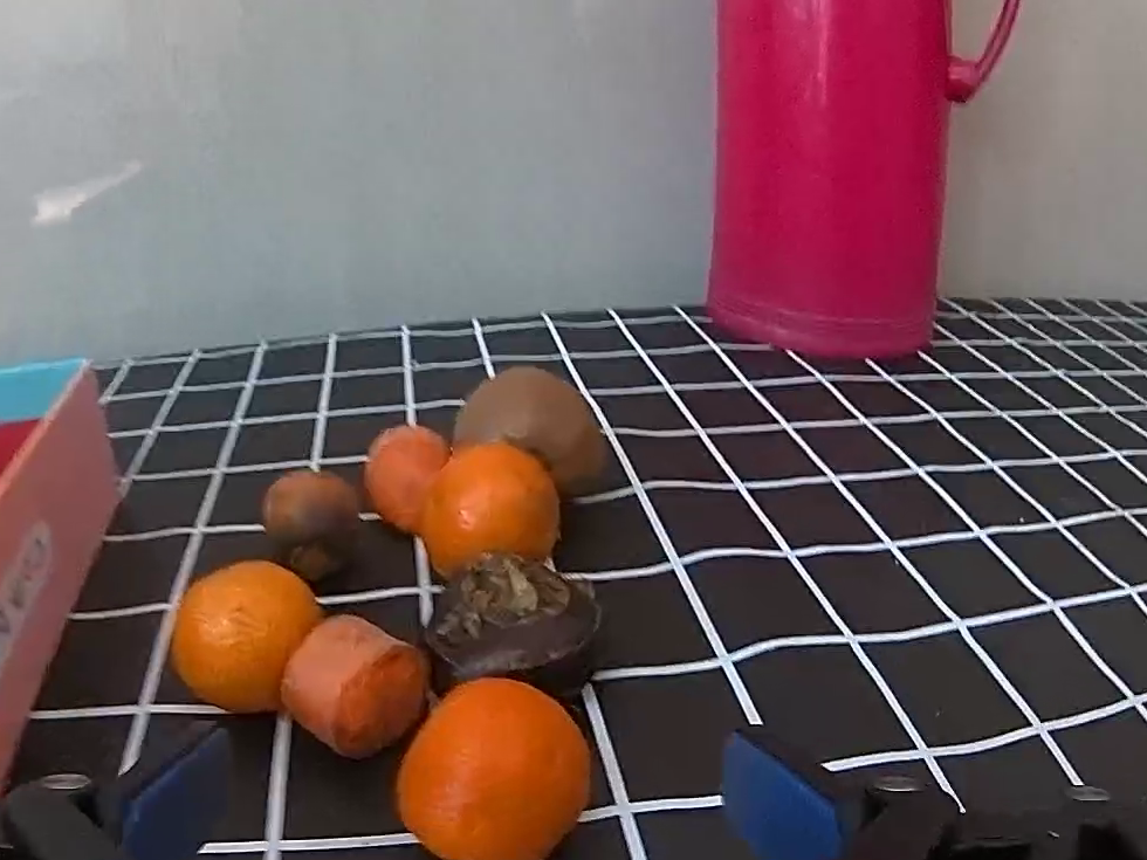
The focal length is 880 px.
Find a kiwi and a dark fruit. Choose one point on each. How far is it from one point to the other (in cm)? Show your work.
Kiwi: pixel (527, 406), depth ≈ 27.8 cm
Dark fruit: pixel (313, 511), depth ≈ 25.9 cm
Difference across the image ≈ 7.3 cm
Depth difference = 27.8 − 25.9 = 1.9 cm
Straight-line distance = √(difference across the image² + depth difference²) = √(7.3² + 1.9²) = 7.5 cm
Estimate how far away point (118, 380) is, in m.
0.439
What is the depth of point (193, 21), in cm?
41.2
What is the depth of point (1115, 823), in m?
0.076
